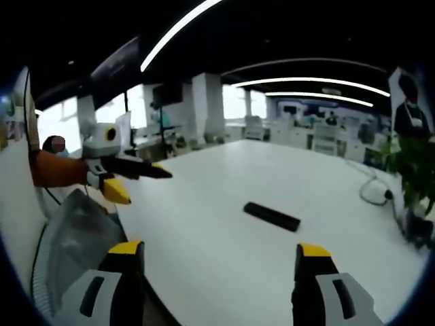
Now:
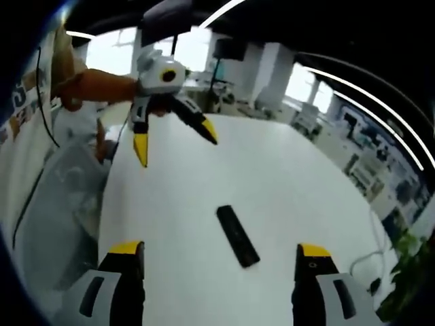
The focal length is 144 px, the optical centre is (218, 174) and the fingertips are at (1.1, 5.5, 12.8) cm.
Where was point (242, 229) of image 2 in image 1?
[271, 209]
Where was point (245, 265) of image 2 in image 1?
[292, 229]
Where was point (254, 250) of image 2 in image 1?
[290, 217]
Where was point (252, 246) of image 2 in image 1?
[287, 215]
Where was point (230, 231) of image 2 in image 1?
[261, 215]
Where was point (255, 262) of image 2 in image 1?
[298, 224]
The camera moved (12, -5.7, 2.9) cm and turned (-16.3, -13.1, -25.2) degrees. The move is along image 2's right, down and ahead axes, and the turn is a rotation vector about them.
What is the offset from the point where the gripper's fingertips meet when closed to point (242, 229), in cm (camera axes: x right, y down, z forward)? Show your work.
Same point in image 1: (271, 209)
Lens distortion: small
Corrected for the turn = (271, 209) rotated by (16.3, 13.1, 25.2) degrees = (295, 197)
Parallax in x = 295 - 242 = 53 px
Pixels from centre = 295 - 218 = 77 px
Depth = (focal length * move right - pixels from centre * move ahead) / parallax = (144 * 12 - 77 * 2.9) / 53 = (1728 - 223.3) / 53 = 1504.7 / 53 = 28.4 cm
Right of the camera ≈ 5.1 cm
Down from the camera ≈ 11.6 cm
From the fingertips = (right, down, depth) - fingertips = (5.1, 11.6, 28.4) - (1.1, 5.5, 12.8) = (4.0, 6.1, 15.6) cm
Between the fingers? no
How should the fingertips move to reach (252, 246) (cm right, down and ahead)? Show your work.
Same point in image 1: (287, 215)
Lens distortion: significant, but it mostly cancels in the depth
Corrected for the turn = (287, 215) rotated by (16.3, 13.1, 25.2) degrees = (307, 210)
Parallax in x = 307 - 252 = 55 px
Pixels from centre = 307 - 218 = 89 px
Depth = (focal length * move right - pixels from centre * move ahead) / parallax = (144 * 12 - 89 * 2.9) / 55 = (1728 - 258.1) / 55 = 1469.9 / 55 = 26.7 cm
Right of the camera ≈ 7.0 cm
Down from the camera ≈ 15.0 cm
From the fingertips = (right, down, depth) - fingertips = (7.0, 15.0, 26.7) - (1.1, 5.5, 12.8) = (5.9, 9.5, 13.9) cm
Between the fingers? no
